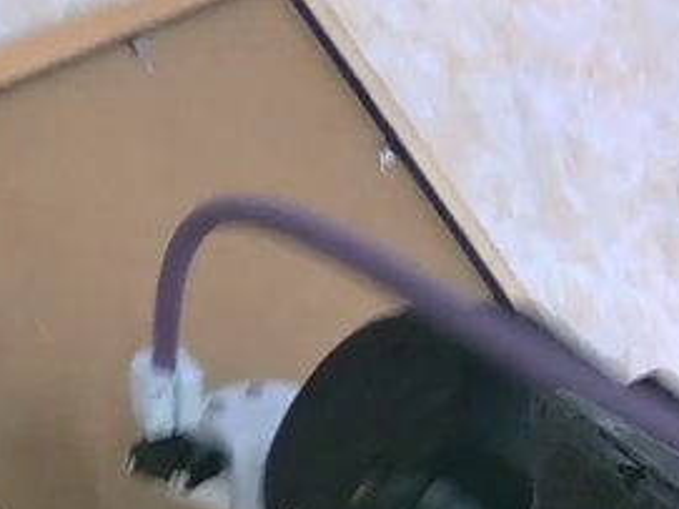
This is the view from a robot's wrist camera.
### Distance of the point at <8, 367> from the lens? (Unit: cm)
Close to 40.0 cm.

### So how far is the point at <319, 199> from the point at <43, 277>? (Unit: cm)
About 16.6 cm, straight-line.

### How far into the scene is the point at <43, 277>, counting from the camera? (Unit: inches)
It's about 16.8 in away.

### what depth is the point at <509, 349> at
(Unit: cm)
21.1 cm, roughly.

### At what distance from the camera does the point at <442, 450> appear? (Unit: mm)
I'd say 202 mm.

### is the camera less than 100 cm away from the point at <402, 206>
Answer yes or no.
yes

